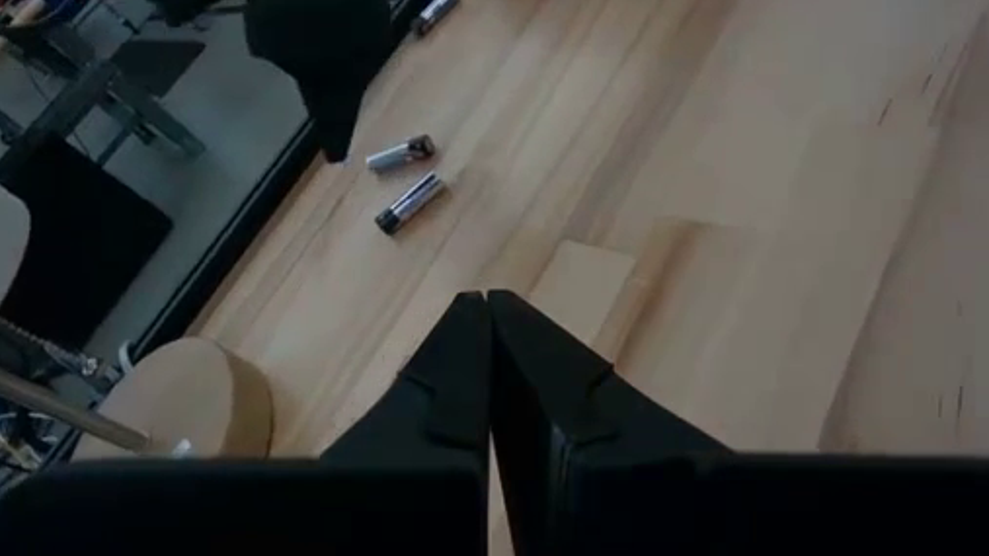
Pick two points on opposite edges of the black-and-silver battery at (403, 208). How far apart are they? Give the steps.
Actual span ≈ 4.9 cm
Edges: (381, 229), (439, 177)
Apparent span = √((439 − 381)² + (229 − 177)²) = 78 px
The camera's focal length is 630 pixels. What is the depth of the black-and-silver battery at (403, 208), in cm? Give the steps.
Distance = focal length × actual span / apparent span = 630 × 4.9 / 78 = 39.6 cm
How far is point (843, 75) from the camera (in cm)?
29.5
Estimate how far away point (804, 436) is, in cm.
21.9
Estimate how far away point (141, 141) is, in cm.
314.8
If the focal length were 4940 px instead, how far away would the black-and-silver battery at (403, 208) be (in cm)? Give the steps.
Distance = focal length × actual span / apparent span = 4940 × 4.9 / 78 = 310.3 cm
